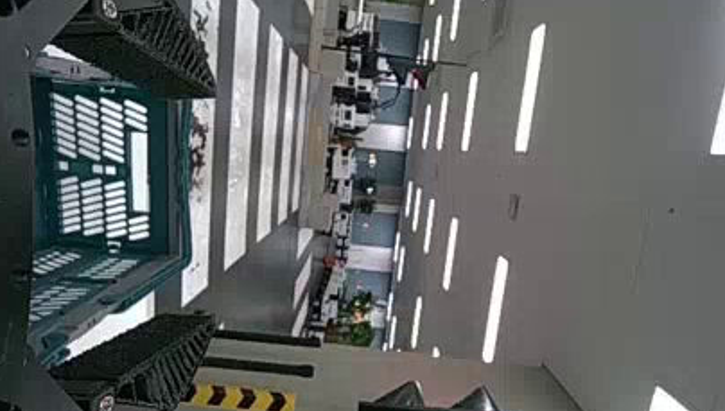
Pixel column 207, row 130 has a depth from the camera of 8.5 ft.
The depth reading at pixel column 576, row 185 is 9.7 ft.
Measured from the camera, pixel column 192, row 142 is 8.0 ft away.
